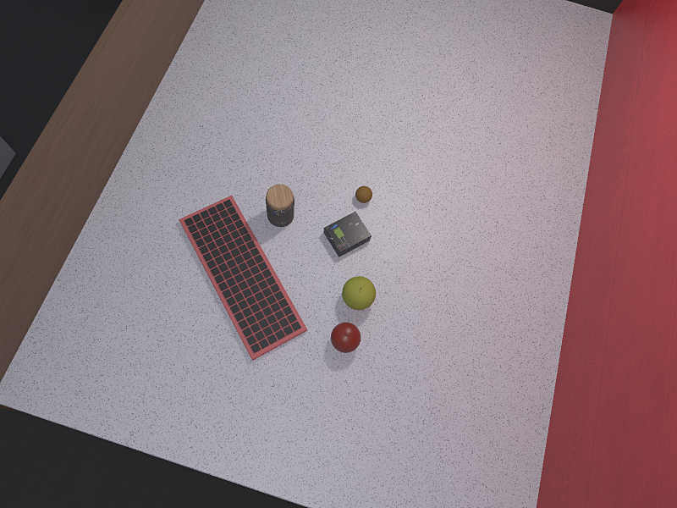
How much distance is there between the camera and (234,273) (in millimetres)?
1167

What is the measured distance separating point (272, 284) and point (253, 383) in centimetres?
20.9

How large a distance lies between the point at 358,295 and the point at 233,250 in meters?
0.295

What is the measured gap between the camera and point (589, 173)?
1.336 m

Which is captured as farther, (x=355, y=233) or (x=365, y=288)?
(x=355, y=233)

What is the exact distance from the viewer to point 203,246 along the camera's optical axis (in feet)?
3.881

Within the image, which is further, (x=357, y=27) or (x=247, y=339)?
(x=357, y=27)

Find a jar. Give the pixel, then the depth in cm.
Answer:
[280, 205], 113.8 cm

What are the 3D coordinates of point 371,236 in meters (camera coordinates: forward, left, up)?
(1.212, -0.073, 0.039)

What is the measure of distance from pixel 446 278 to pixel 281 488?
560 mm

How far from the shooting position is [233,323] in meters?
1.132

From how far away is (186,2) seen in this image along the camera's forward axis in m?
1.347

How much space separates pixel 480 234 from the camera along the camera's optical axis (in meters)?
1.265

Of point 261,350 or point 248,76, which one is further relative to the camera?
point 248,76

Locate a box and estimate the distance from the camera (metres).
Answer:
[347,234], 1.206 metres

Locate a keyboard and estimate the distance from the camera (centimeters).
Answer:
(243,277), 116.9 centimeters

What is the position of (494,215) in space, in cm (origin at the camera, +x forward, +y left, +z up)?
(128.5, -37.1, 9.2)

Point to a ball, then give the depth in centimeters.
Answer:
[363,194], 123.5 centimeters

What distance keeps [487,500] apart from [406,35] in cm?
114.8

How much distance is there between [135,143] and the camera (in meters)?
1.279

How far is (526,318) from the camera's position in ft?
3.937
